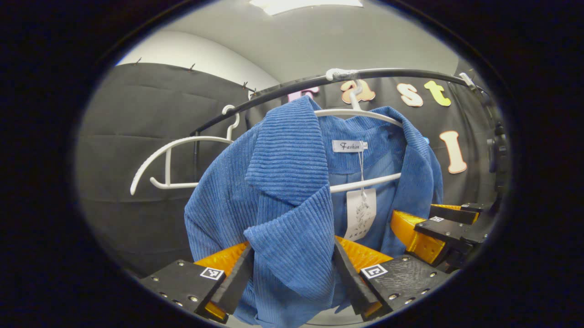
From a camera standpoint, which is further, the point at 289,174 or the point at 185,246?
the point at 185,246

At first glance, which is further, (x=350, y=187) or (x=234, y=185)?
(x=350, y=187)

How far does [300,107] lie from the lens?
0.439 feet

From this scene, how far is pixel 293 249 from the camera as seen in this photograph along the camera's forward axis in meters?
0.09

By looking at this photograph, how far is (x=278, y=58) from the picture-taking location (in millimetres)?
1889

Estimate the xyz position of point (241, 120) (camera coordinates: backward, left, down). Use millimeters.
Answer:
(-1156, 436, -447)

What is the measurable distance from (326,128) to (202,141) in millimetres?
955

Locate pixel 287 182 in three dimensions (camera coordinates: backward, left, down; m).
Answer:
(-0.106, 0.003, 0.014)

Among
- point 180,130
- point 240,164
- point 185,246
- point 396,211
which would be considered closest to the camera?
point 240,164

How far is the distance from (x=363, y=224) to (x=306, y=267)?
13.4cm

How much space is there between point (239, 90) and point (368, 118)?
1.44 metres

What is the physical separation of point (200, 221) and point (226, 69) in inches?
84.64

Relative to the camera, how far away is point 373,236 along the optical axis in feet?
0.58

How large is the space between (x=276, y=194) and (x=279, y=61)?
9.375ft

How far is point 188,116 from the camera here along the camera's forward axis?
782 millimetres

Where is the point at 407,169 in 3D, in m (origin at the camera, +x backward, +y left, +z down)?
(-0.166, -0.172, 0.007)

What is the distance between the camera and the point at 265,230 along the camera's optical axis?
8.8cm

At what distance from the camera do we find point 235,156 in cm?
13.1

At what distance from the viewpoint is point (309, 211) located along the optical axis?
96 mm

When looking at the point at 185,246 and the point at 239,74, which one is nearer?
the point at 185,246

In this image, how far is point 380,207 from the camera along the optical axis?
0.595ft

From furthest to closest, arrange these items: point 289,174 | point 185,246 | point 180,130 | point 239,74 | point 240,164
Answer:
1. point 239,74
2. point 180,130
3. point 185,246
4. point 240,164
5. point 289,174

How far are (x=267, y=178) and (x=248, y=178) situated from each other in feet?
0.05
